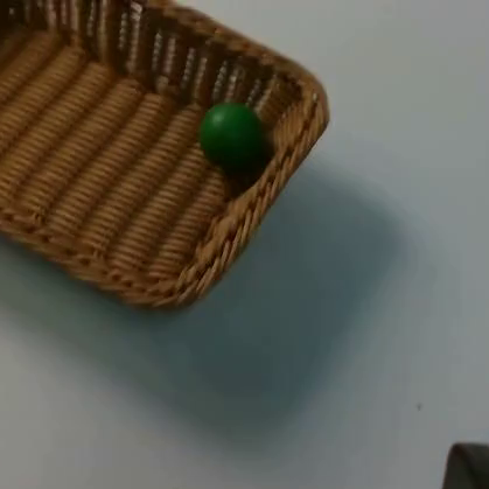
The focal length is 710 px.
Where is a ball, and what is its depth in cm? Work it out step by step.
Position in the image: (231, 134)
Endpoints: (223, 104), (242, 171)
Span in the image = √((242 − 223)² + (171 − 104)²) = 70 px
Real span ≈ 4.4 cm
Depth = focal length × real span / span in the image = 710 × 4.4 / 70 = 44.6 cm
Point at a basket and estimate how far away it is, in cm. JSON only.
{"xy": [200, 263], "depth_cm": 38.6}
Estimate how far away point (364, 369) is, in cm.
43.9
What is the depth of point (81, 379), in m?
0.422
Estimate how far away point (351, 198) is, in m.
0.492
